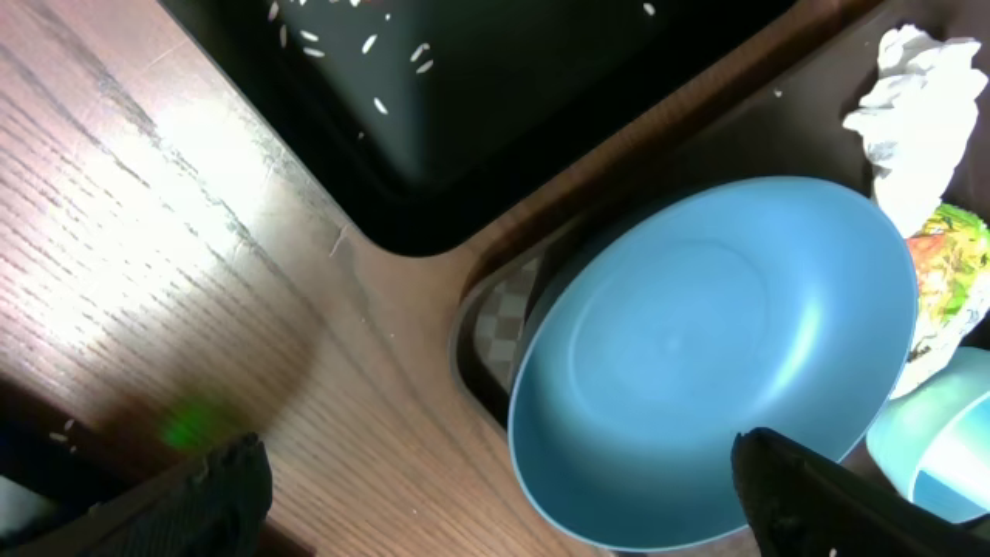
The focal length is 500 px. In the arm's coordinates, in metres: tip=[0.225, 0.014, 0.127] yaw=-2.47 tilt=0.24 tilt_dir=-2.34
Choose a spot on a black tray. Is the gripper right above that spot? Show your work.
Black tray: pixel (418, 218)
Spot straight below the gripper: (433, 263)
Gap right in the image ≈ -0.002 m
Gap up in the image ≈ 0.008 m
Image right, in the arm's axes = (cos(yaw), sin(yaw)) = (cos(-2.47), sin(-2.47)) = (-0.783, -0.622)
Image up, in the arm's axes = (-sin(yaw), cos(yaw)) = (0.622, -0.783)
Move = gap right × image right + gap up × image up = -0.002 × (-0.783, -0.622) + 0.008 × (0.622, -0.783) = (0.007, -0.005) m
New position = tip + move = (0.225, 0.014) + (0.007, -0.005) = (0.232, 0.009) m
Distance to move = √(0.007² + (-0.005)²) = 0.009 m
Lined up (within 0.02 m)? 0.009 < 0.02, so yes
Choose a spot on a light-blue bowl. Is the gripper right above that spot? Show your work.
Light-blue bowl: pixel (727, 327)
Spot straight below the gripper: (433, 263)
Gap right in the image ≈ 0.160 m
Gap up in the image ≈ -0.064 m
Image right, in the arm's axes = (cos(yaw), sin(yaw)) = (cos(-2.47), sin(-2.47)) = (-0.783, -0.622)
Image up, in the arm's axes = (-sin(yaw), cos(yaw)) = (0.622, -0.783)
Move = gap right × image right + gap up × image up = 0.160 × (-0.783, -0.622) + (-0.064) × (0.622, -0.783) = (-0.165, -0.049) m
New position = tip + move = (0.225, 0.014) + (-0.165, -0.049) = (0.060, -0.035) m
Distance to move = √((-0.165)² + (-0.049)²) = 0.172 m
Lined up (within 0.02 m)? 0.172 ≥ 0.02, so no
